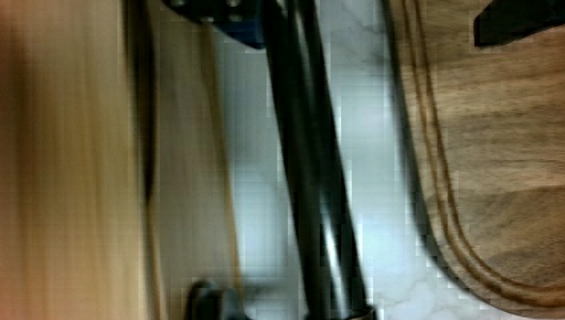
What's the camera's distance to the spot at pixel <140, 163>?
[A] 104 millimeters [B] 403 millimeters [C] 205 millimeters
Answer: A
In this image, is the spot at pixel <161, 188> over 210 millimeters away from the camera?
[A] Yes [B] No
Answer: B
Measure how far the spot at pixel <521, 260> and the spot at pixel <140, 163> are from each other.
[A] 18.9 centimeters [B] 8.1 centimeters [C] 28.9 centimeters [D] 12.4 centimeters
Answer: A
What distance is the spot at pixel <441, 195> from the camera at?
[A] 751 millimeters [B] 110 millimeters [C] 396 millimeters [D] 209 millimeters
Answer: D
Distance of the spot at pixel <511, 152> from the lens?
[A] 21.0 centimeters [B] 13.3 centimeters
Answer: A
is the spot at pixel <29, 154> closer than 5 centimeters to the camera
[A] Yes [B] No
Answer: B
